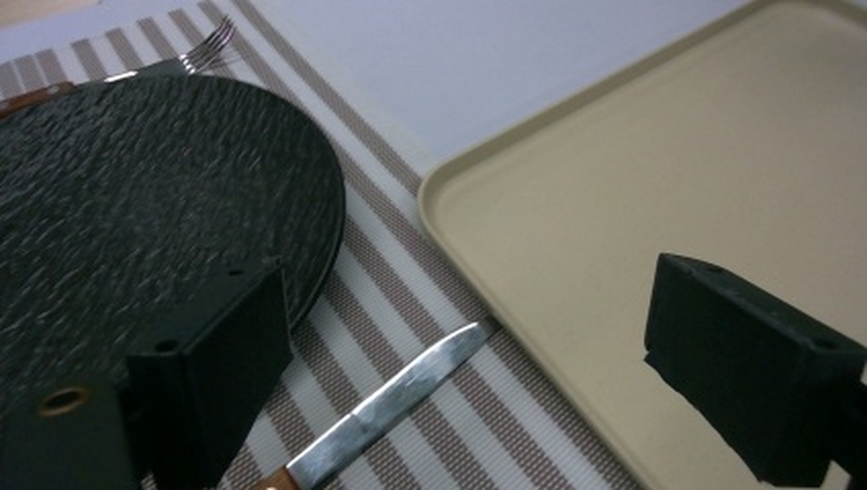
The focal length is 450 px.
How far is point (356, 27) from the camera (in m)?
0.337
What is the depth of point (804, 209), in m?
0.242
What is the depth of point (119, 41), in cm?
31.9
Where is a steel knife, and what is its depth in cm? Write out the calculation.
Location: (395, 401)
Endpoints: (366, 399), (390, 429)
Size in pixels = √((390 - 366)² + (429 - 399)²) = 38 px
Real size ≈ 1.6 cm
Distance from the camera = focal length · real size / size in pixels = 450 · 1.6 / 38 = 18.9 cm
